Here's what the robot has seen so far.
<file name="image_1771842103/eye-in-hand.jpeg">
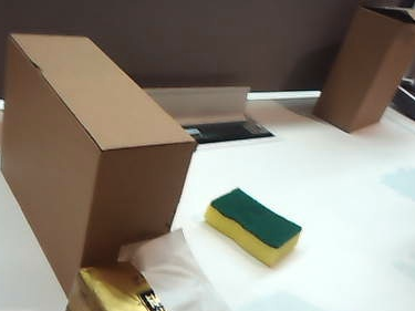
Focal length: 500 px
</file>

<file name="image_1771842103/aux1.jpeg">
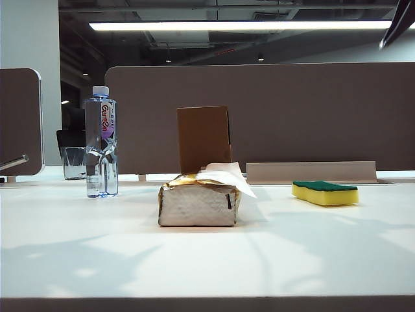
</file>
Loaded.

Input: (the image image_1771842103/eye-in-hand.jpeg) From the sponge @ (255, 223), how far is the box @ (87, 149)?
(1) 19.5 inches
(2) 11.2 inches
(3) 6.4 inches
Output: 2
